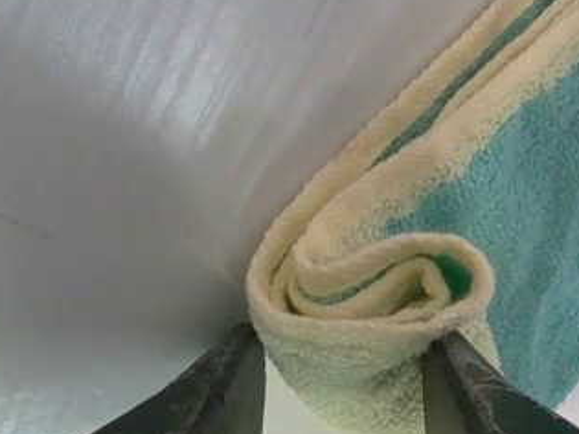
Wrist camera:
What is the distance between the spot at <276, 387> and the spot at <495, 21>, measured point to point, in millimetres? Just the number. 86
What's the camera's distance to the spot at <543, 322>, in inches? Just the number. 8.1
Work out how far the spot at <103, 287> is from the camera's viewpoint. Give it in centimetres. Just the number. 12.1
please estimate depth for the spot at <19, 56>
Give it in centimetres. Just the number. 9.5
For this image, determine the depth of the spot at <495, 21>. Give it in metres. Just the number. 0.149
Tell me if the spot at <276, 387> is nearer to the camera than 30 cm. yes
